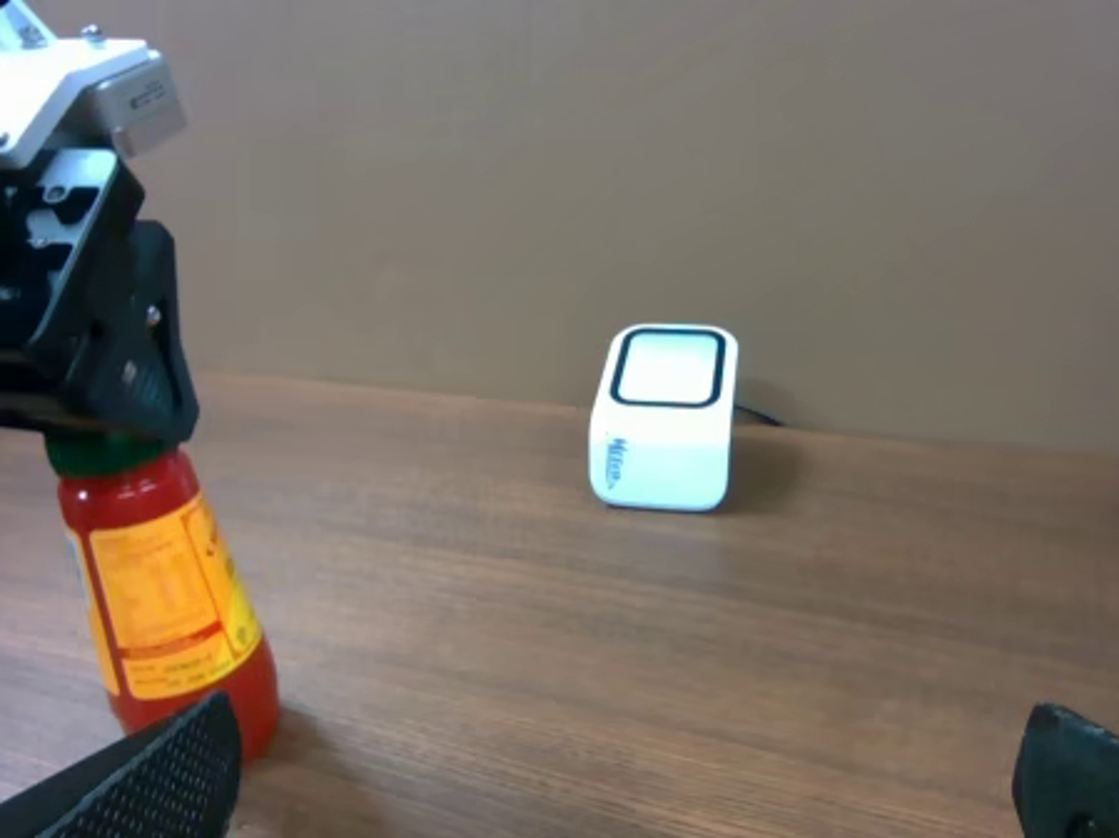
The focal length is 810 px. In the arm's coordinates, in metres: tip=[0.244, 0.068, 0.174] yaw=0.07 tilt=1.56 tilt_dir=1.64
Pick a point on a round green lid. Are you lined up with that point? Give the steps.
Round green lid: at (83, 452)
Spot straight below the gripper: below the picture
Error right in the picture ≈ -0.187 m
Error up in the picture ≈ 0.175 m
Picture right, in the arm's axes = (cos(yaw), sin(yaw)) = (cos(0.07), sin(0.07)) = (0.998, 0.070)
Picture up, in the arm's axes = (-sin(yaw), cos(yaw)) = (-0.070, 0.998)
Move = error right * picture right + error up * picture up = -0.187 * (0.998, 0.070) + 0.175 * (-0.070, 0.998) = (-0.199, 0.162) m
New position = tip + move = (0.244, 0.068) + (-0.199, 0.162) = (0.045, 0.230) m
Length of the move = sqrt((-0.199)^2 + 0.162^2) = 0.257 m
Lined up (within 0.02 m)? 0.257 >= 0.02, so no
